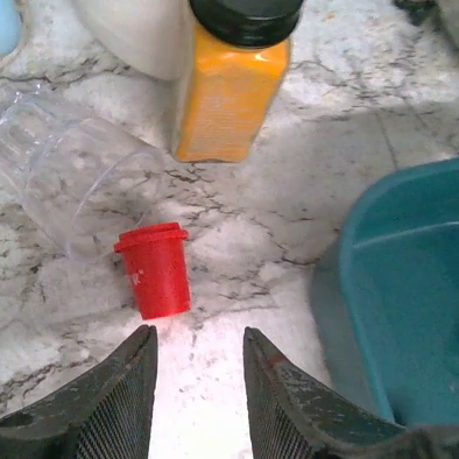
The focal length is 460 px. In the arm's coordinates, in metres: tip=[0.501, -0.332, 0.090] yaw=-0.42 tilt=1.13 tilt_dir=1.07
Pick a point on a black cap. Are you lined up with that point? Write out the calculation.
Black cap: pixel (253, 23)
Spot straight below the gripper: (164, 357)
Offset right in the image ≈ 0.019 m
Offset up in the image ≈ 0.106 m
Image right, in the arm's axes = (cos(yaw), sin(yaw)) = (cos(-0.42), sin(-0.42)) = (0.913, -0.408)
Image up, in the arm's axes = (-sin(yaw), cos(yaw)) = (0.408, 0.913)
Move = offset right · image right + offset up · image up = 0.019 · (0.913, -0.408) + 0.106 · (0.408, 0.913) = (0.061, 0.089) m
Goal = tip + move = (0.501, -0.332) + (0.061, 0.089) = (0.562, -0.243) m
Length of the move = √(0.061² + 0.089²) = 0.108 m
Lined up (within 0.02 m)? 0.108 ≥ 0.02, so no
